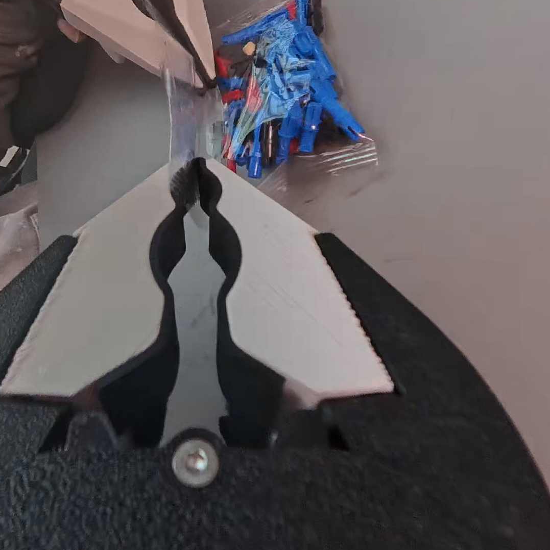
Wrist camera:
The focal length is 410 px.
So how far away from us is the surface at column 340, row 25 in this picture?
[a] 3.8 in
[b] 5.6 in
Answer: b
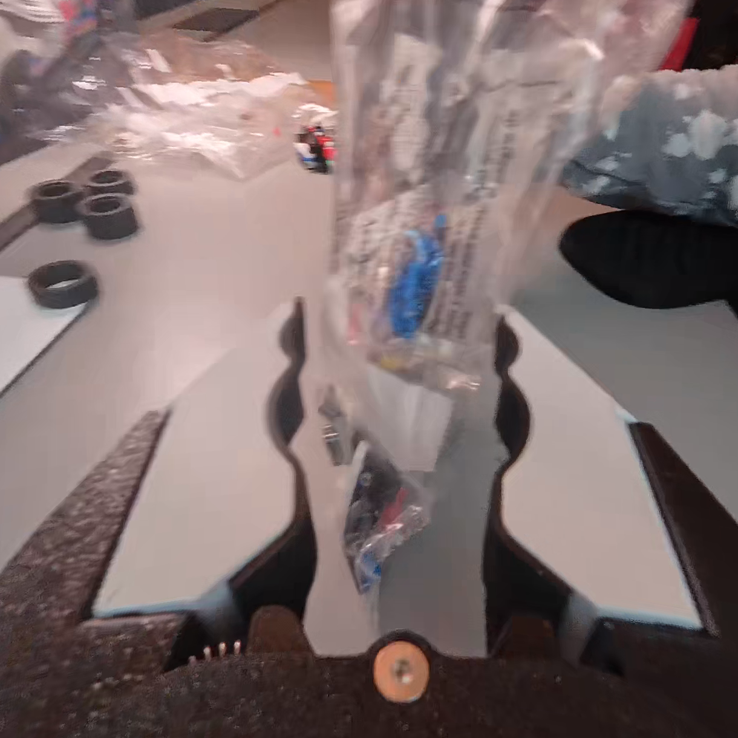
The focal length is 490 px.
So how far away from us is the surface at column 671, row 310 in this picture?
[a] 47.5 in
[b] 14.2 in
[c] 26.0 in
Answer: b
